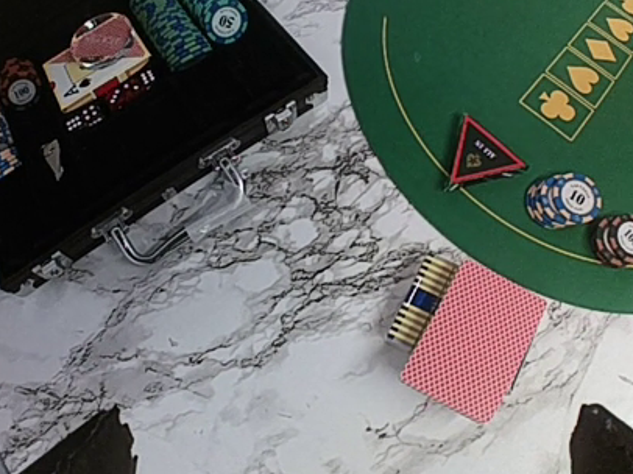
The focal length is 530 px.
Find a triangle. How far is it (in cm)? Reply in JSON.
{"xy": [482, 158], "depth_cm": 38.9}
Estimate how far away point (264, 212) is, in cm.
38.4
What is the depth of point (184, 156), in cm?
37.1
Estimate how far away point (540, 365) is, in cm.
32.9
